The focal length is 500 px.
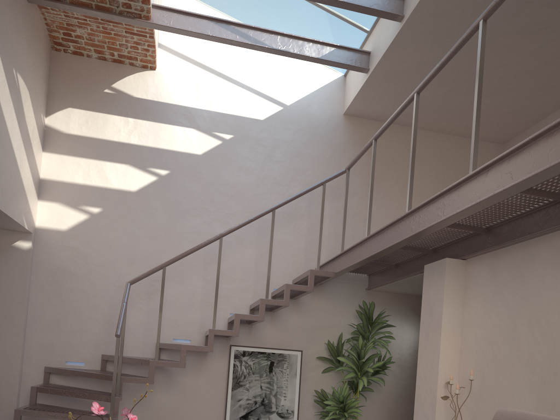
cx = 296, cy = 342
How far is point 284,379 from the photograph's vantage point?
608cm

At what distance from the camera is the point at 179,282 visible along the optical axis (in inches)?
234

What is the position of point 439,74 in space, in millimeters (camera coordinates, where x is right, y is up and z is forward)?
(1547, 2900, 5357)

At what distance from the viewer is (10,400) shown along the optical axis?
17.9ft

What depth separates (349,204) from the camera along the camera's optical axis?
253 inches

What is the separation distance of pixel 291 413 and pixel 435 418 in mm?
2296

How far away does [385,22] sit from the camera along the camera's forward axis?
5.10 m

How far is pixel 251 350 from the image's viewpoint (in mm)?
6018

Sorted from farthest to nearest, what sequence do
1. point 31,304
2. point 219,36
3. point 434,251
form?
point 31,304, point 219,36, point 434,251

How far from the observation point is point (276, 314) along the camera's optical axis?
244 inches

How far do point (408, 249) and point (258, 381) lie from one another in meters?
2.42

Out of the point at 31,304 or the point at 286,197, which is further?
the point at 286,197

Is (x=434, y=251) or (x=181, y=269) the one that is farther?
(x=181, y=269)

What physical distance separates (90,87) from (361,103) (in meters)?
3.20

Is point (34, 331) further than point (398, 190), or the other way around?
point (398, 190)

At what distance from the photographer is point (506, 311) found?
3613mm

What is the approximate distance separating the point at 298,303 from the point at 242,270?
81cm

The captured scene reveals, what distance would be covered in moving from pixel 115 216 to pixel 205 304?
4.74ft

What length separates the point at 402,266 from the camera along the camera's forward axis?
17.8 feet

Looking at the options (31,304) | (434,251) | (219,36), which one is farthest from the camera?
(31,304)

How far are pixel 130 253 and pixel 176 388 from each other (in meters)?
1.68

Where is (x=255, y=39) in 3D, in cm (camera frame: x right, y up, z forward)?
(-44, 321, 524)

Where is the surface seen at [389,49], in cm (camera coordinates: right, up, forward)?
(93, 296, 500)
